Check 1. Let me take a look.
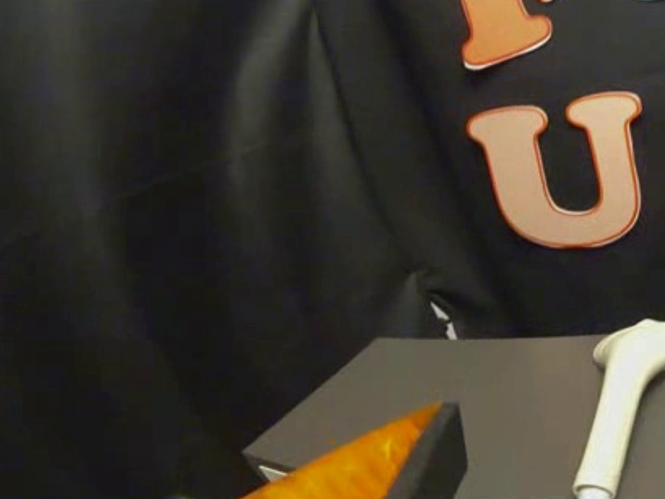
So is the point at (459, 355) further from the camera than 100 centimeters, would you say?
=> No.
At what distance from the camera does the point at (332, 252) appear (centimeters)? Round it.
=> 114 centimeters, roughly.
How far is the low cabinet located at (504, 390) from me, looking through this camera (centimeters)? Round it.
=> I'd say 55 centimeters.
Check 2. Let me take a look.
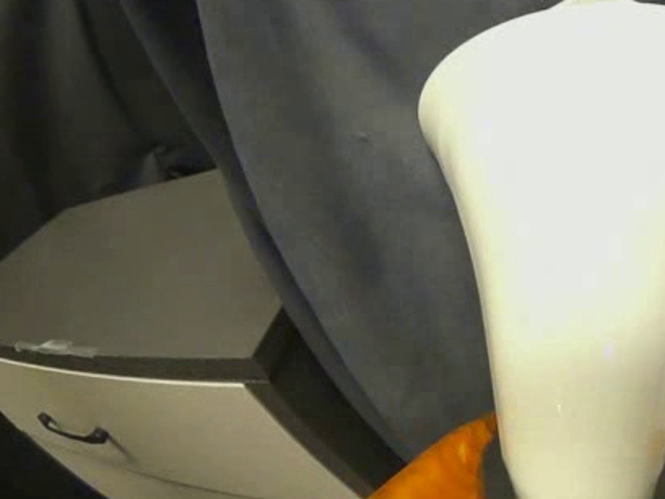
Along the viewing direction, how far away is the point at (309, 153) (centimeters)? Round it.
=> Somewhere near 18 centimeters.
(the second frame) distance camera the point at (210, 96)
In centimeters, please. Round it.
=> The camera is 18 centimeters from the point at (210, 96).
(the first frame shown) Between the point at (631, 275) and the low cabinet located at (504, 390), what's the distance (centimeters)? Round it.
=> 54 centimeters
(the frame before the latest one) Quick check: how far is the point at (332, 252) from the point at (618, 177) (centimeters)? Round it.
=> ~61 centimeters
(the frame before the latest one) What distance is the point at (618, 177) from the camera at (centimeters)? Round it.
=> The point at (618, 177) sits about 86 centimeters away.
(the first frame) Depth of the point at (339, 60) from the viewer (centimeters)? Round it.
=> I'd estimate 115 centimeters.
